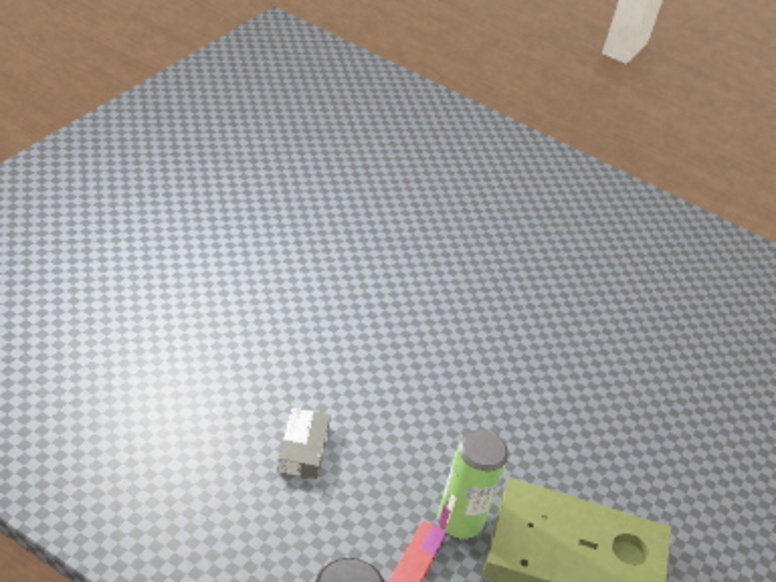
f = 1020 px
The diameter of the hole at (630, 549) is 4.1 cm.
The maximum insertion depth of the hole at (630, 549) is 1.6 cm.
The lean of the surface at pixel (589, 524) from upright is 90°.
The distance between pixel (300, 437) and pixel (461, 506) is 20.8 cm.
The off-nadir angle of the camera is 47°.
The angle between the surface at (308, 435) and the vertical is 90°.
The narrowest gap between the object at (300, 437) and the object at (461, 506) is 14.1 cm.
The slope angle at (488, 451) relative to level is 0°.
